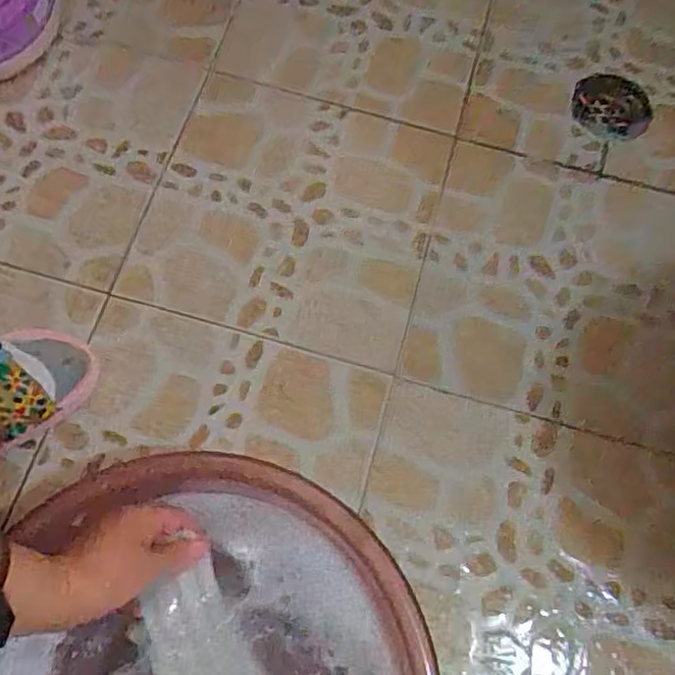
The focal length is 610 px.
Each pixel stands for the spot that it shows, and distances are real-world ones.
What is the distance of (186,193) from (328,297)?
7.54 inches

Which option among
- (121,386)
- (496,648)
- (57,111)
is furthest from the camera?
(57,111)

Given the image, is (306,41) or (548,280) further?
(306,41)

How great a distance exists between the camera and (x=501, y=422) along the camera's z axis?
23.18 inches

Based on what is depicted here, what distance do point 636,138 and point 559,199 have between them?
127mm

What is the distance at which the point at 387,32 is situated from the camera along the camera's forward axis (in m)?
0.73

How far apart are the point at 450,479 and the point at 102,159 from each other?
496 mm

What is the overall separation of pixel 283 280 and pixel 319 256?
0.05 metres

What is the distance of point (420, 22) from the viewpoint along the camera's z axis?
73.6cm

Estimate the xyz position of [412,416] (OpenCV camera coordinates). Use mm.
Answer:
(72, 76, 592)

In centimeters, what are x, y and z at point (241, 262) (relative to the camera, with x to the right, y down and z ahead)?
(-9.9, -7.7, 63.1)

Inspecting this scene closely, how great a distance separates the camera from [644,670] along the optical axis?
0.52m

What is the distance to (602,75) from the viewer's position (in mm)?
726

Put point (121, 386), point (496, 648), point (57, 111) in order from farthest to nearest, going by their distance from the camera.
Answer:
point (57, 111)
point (121, 386)
point (496, 648)

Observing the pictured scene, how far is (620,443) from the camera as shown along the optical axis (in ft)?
1.90

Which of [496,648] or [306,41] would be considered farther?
[306,41]

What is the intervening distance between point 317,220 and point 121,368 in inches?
9.87

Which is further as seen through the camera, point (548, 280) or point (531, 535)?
point (548, 280)

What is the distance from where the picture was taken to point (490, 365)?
1.989 feet

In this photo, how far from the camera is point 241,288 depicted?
62.5 cm

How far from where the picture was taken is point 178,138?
672 mm

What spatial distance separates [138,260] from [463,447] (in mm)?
377

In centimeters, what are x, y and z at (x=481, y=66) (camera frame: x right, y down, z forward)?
(16.9, -31.6, 71.5)
